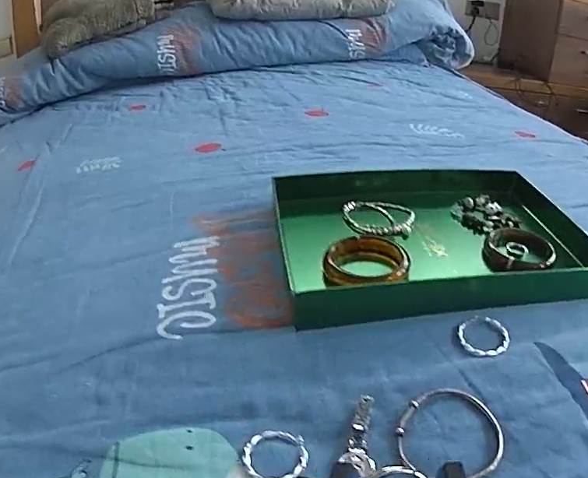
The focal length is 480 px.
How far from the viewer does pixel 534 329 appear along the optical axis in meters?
0.338

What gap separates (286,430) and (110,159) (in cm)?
59.9

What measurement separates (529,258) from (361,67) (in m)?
1.066

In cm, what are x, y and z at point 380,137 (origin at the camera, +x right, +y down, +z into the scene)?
(13.2, -16.6, 75.3)

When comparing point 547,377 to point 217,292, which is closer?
point 547,377

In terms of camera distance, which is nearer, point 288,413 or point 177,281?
point 288,413

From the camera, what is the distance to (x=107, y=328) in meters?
0.376

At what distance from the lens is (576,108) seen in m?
1.695

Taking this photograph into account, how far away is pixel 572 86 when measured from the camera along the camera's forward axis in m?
1.671

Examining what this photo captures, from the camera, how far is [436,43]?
142.3 centimetres

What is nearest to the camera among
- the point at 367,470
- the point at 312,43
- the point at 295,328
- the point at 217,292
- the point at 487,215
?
the point at 367,470

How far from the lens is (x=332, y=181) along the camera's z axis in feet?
1.745

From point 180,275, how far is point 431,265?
227mm

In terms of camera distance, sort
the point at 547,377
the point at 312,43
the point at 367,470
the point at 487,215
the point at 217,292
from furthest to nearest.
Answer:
1. the point at 312,43
2. the point at 487,215
3. the point at 217,292
4. the point at 547,377
5. the point at 367,470

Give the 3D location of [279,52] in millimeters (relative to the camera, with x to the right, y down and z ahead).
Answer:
(-61, -542, 1319)

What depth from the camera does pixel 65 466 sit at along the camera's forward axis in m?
0.267

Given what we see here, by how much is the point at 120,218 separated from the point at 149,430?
12.58 inches

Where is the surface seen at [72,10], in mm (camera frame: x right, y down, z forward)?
(-699, -721, 1231)

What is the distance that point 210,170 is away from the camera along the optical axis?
0.651 metres

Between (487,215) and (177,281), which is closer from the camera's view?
(177,281)

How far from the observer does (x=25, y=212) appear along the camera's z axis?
0.614 meters

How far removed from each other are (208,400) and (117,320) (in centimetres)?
12.6

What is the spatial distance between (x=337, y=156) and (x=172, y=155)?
0.251 metres
